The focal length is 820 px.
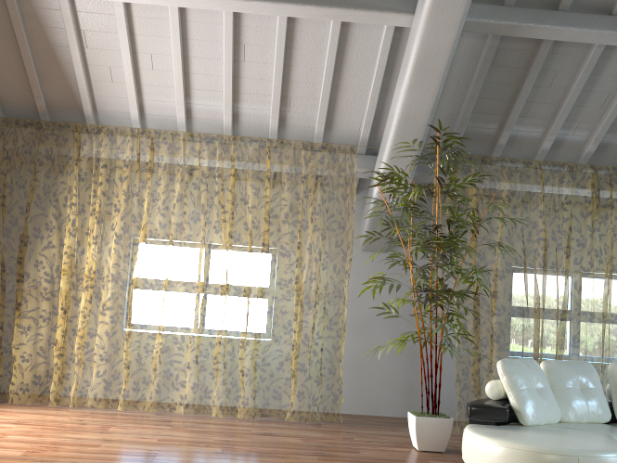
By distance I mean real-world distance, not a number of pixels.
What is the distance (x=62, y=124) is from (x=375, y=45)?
11004mm

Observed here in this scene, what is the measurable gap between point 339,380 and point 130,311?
34.5 feet

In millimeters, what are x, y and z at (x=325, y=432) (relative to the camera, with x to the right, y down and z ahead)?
(139, 1681, 6902)

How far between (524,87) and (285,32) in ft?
6.97

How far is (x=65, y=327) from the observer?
2189cm

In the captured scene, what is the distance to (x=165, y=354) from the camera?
14965mm

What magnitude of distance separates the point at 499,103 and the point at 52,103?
406 cm

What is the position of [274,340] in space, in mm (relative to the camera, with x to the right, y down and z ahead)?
(-594, 1875, 14256)

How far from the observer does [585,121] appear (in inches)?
295

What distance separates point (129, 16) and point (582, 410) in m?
4.51

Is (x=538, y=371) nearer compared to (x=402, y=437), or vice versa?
(x=538, y=371)

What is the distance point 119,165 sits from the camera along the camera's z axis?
16030mm

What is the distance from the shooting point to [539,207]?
13.0 m

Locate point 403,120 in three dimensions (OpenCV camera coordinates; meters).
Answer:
(0.77, -0.91, 6.67)

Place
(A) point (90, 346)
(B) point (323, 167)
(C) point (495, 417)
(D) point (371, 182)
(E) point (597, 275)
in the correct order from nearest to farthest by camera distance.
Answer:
(C) point (495, 417) → (D) point (371, 182) → (E) point (597, 275) → (B) point (323, 167) → (A) point (90, 346)

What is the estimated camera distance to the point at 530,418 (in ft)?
16.8

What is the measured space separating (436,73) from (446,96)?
43.5 inches

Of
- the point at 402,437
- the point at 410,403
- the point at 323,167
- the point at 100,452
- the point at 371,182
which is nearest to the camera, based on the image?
the point at 100,452

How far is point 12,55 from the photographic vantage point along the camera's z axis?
701cm

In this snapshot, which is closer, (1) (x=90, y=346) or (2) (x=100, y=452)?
(2) (x=100, y=452)

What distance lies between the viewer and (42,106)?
7.47 metres

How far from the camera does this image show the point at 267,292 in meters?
14.5
